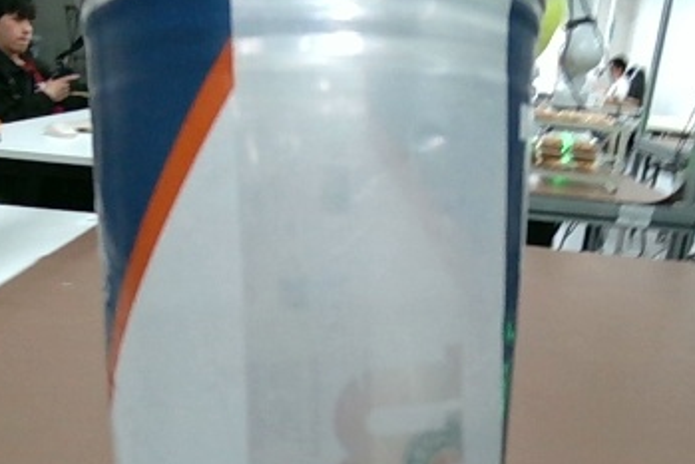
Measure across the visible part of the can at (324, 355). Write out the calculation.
True size ~ 5.8 cm
Edge pixels: (107, 357), (509, 354)
Size in pixels = sqrt((509 - 107)**2 + (357 - 354)**2) = 402 px
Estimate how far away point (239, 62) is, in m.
0.094
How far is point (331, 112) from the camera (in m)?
0.095
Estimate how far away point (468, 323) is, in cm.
10.6
